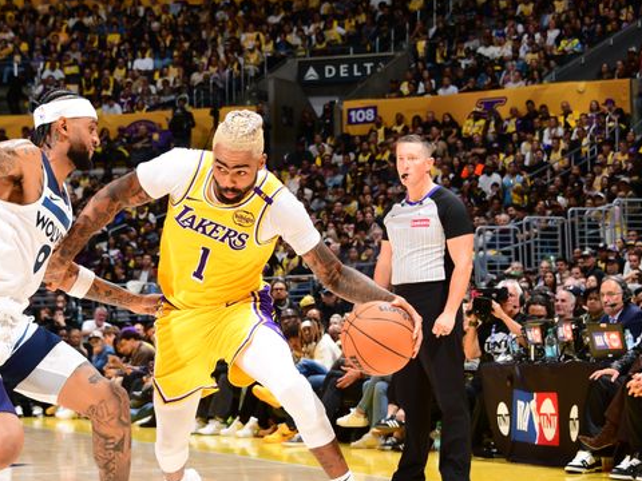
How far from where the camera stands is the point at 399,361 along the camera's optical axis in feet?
20.7

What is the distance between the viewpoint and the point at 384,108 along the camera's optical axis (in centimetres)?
2751

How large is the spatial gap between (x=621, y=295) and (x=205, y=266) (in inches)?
213

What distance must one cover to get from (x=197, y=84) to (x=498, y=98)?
25.5 ft

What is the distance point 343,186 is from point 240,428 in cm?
1174

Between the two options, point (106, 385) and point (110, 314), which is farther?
point (110, 314)

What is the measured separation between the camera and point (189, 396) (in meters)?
5.88

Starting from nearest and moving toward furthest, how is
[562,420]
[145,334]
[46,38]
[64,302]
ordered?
[562,420], [145,334], [64,302], [46,38]

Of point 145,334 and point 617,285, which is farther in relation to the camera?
point 145,334

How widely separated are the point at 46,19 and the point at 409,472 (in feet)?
91.2

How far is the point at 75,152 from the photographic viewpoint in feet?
17.9

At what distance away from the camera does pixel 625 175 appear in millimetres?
20441

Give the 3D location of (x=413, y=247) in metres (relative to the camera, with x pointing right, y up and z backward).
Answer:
(0.55, -0.04, -7.91)

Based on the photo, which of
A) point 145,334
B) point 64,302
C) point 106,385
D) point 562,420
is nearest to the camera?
point 106,385

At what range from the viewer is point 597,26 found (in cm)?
2724

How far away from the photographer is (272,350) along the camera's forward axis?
5.73m

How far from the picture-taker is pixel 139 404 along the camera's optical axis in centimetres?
1629

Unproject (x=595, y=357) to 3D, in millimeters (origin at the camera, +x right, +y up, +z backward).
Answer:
(2037, -870, -9855)

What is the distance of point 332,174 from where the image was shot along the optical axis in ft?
85.5

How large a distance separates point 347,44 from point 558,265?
14568 millimetres

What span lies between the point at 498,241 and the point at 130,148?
36.8 feet

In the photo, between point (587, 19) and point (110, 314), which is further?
point (587, 19)

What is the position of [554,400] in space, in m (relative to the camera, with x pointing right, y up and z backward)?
(1.79, -1.23, -10.18)
